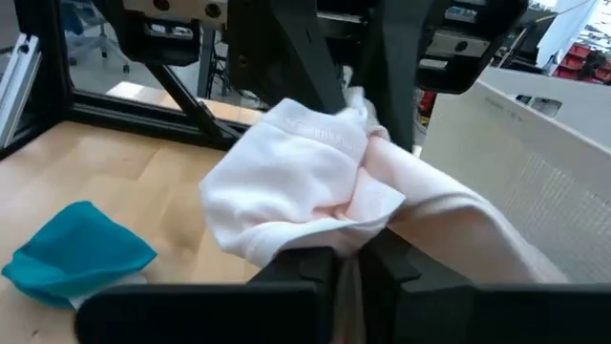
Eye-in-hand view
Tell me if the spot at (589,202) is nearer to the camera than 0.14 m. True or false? false
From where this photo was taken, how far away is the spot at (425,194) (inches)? Maybe 3.3 in.
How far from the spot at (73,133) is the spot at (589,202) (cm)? 56.4 cm
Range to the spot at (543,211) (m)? Roughly 0.223 m.
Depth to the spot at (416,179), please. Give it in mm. Depth: 87 mm.
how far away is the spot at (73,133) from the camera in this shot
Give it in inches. It's 17.0 in away.
